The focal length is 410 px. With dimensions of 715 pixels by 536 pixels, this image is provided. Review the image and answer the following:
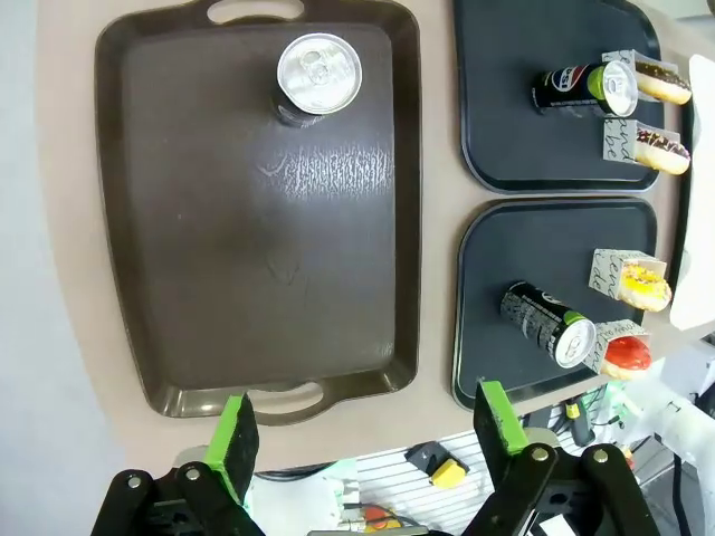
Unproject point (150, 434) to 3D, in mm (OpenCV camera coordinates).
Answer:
(-242, 190, 406)

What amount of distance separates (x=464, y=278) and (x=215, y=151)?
0.923 feet

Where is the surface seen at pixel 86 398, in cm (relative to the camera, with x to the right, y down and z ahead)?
(-31.8, 14.7, 38.6)

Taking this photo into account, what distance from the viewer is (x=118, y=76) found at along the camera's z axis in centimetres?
28.9

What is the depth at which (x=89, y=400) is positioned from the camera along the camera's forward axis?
1.270 ft

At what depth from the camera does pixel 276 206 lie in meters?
0.361

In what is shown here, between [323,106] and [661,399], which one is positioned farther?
[661,399]

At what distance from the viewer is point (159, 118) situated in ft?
1.025

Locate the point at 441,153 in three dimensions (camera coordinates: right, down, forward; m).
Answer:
(0.084, -0.118, 0.383)

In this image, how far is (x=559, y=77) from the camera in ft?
1.084

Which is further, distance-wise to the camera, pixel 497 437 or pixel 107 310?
pixel 107 310

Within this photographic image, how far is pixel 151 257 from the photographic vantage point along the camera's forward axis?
348 millimetres

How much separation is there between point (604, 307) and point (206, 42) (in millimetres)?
583

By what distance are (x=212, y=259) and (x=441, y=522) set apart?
2.634 ft

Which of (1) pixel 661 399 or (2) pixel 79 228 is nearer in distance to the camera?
(2) pixel 79 228

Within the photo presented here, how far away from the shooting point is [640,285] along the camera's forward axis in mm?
408

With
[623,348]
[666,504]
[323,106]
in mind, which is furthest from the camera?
[666,504]

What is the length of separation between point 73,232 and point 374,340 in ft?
1.079

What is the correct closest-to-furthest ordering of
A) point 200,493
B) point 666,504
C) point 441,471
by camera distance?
1. point 200,493
2. point 441,471
3. point 666,504

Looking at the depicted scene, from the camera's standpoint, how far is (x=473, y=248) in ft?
1.383

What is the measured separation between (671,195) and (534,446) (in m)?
0.598

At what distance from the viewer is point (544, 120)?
39.5 cm

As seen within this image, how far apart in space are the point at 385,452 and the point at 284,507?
206 millimetres
